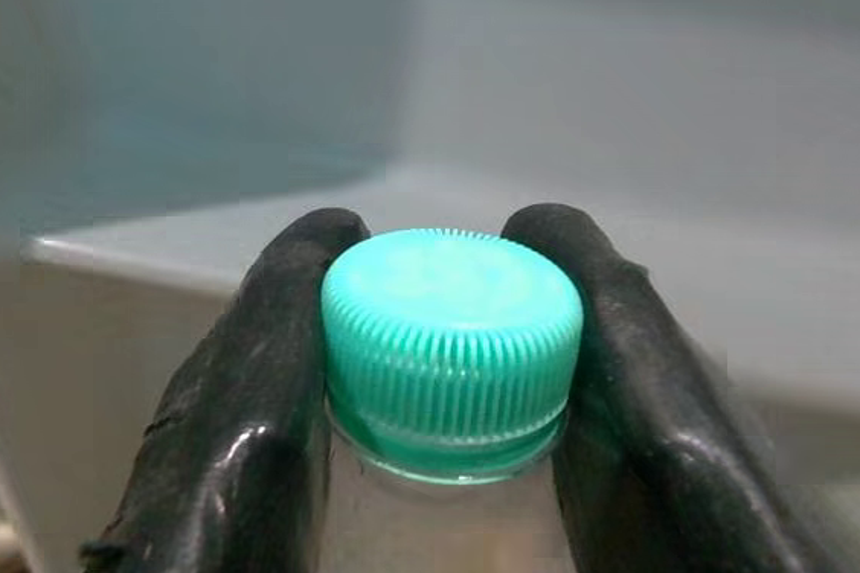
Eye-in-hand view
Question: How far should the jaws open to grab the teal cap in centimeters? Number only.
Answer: 3

